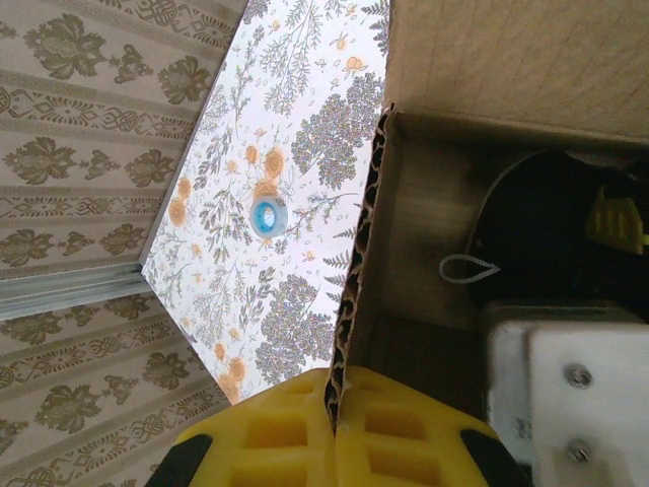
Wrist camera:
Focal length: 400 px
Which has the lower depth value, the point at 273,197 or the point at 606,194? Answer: point at 606,194
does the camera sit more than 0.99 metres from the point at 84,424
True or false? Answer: False.
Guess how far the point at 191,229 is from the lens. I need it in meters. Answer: 0.569
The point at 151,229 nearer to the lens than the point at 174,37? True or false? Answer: False.
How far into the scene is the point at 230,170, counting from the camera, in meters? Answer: 0.510
